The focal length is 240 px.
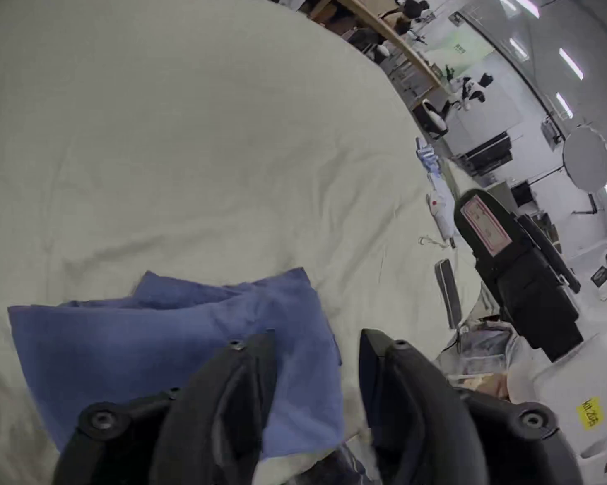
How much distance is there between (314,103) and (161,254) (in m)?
0.376

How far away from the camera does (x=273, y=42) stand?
40.5 centimetres

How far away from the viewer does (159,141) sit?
19.9 centimetres

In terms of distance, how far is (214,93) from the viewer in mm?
260

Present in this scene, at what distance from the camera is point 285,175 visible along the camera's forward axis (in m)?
0.288

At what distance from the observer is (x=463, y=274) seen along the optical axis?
572mm

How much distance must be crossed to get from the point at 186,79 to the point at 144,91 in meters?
0.066

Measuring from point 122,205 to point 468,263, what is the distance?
83.2cm

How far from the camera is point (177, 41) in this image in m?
0.247

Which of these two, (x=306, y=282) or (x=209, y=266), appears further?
(x=306, y=282)

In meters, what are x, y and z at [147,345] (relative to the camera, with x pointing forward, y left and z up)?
(0.127, 0.104, -0.070)

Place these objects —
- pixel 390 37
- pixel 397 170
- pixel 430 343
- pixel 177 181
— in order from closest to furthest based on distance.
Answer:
1. pixel 177 181
2. pixel 430 343
3. pixel 397 170
4. pixel 390 37

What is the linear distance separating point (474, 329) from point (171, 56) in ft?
7.251

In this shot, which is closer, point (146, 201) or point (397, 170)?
point (146, 201)

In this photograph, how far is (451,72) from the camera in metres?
2.585

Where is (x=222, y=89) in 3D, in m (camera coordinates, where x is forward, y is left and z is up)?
(0.271, 0.115, 0.212)

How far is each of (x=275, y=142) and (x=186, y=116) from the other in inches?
4.75

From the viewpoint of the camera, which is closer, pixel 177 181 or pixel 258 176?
pixel 177 181

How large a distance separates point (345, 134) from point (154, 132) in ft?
1.097

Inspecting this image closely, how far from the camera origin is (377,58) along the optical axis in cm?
317.1

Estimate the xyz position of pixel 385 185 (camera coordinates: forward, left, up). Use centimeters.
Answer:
(43.9, -16.2, 11.2)

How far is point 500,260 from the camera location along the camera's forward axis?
0.121 m

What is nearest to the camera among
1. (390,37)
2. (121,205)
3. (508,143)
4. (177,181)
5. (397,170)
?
(121,205)
